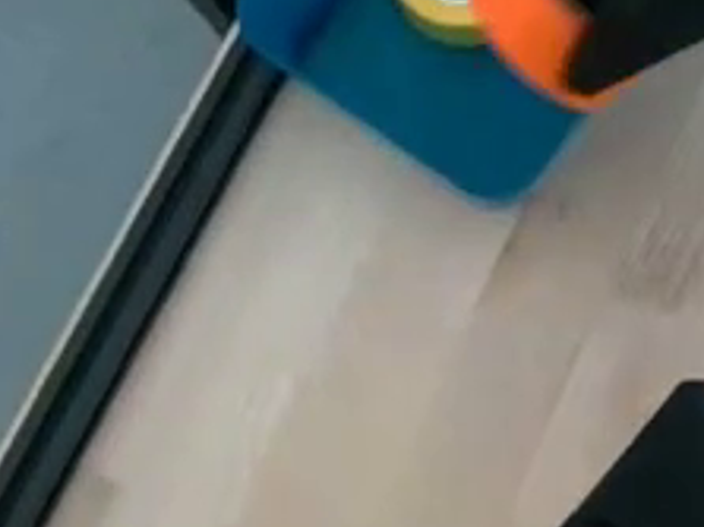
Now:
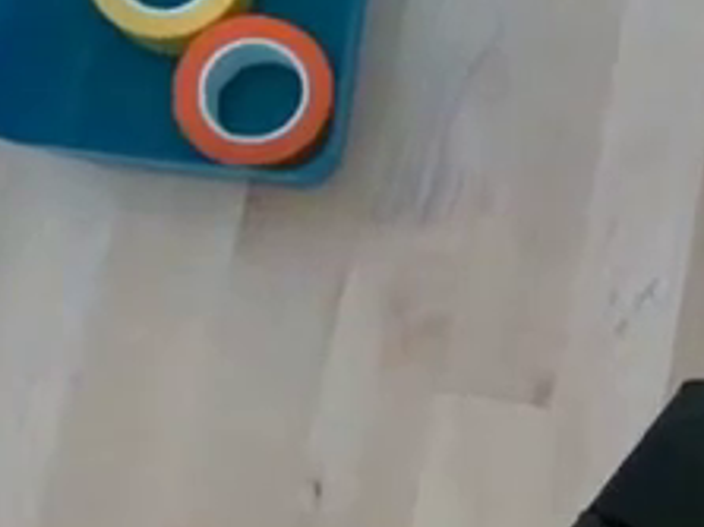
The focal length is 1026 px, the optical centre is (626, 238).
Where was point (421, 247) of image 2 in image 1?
[663, 332]
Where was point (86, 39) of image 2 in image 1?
[390, 56]
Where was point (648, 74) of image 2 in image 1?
out of view
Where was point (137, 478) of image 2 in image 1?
[342, 497]
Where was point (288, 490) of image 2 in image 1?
out of view
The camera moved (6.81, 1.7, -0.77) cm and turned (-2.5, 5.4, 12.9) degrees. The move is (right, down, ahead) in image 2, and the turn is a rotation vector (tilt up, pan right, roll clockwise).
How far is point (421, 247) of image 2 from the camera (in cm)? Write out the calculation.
In image 1: (663, 332)
Lens distortion: small
With the camera's turn undone = (663, 332) rotated by (2.5, -5.4, -12.9) degrees = (582, 288)
Shift in x = 582 - 421 = 161 px
Pixels from centre = 582 - 626 = -44 px
Depth = (focal length * move right - pixels from centre * move ahead) / shift = (1026 * 6.81 - (-44) * (-0.77)) / 161 = (6987.06 - 33.88) / 161 = 6953.18 / 161 = 43.2 cm
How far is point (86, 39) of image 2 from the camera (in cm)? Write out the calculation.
In image 1: (390, 56)
Lens distortion: small
With the camera's turn undone = (390, 56) rotated by (2.5, -5.4, -12.9) degrees = (243, 75)
Shift in x = 243 - 86 = 157 px
Pixels from centre = 243 - 626 = -383 px
Depth = (focal length * move right - pixels from centre * move ahead) / shift = (1026 * 6.81 - (-383) * (-0.77)) / 157 = (6987.06 - 294.91) / 157 = 6692.15 / 157 = 42.6 cm
